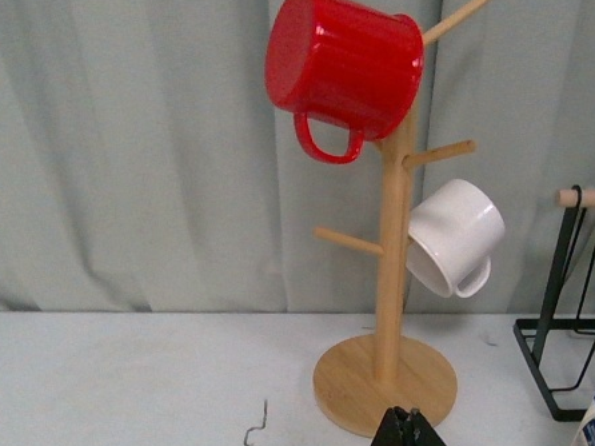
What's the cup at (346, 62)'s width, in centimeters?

8.8 centimeters

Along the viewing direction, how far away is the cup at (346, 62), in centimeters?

27.7 centimeters

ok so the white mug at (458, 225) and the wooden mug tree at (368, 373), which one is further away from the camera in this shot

the wooden mug tree

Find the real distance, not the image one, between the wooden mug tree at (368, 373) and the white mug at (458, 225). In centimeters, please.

15.6 centimeters

